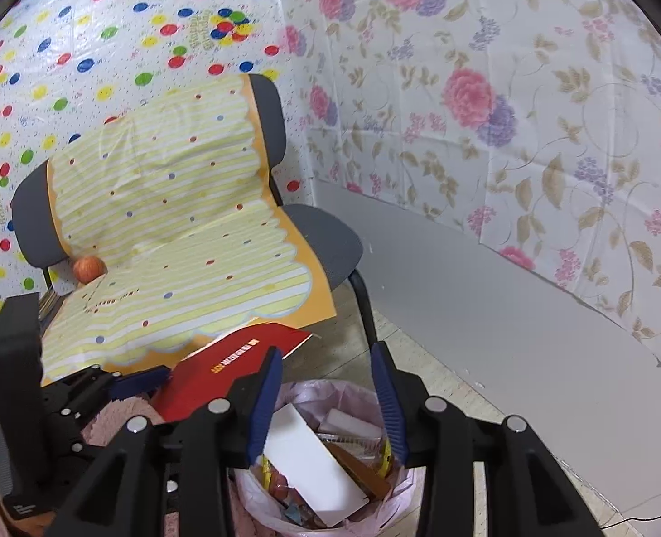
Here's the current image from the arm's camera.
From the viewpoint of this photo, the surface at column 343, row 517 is 28.5 cm away.
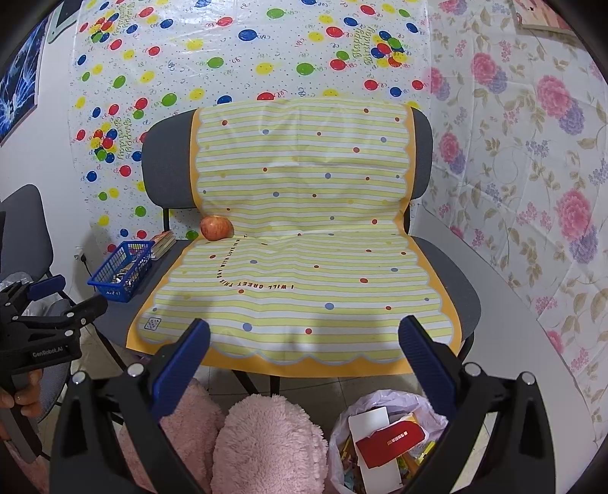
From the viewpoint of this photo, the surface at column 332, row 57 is 52.7 cm away.
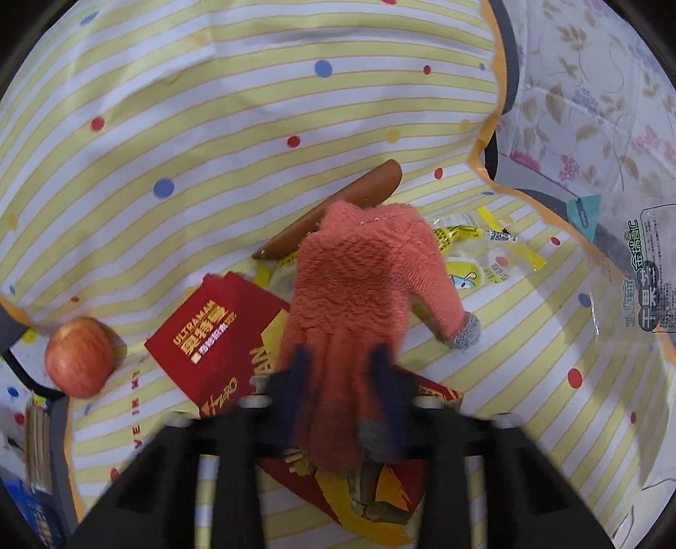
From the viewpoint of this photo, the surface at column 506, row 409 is 11.5 cm away.
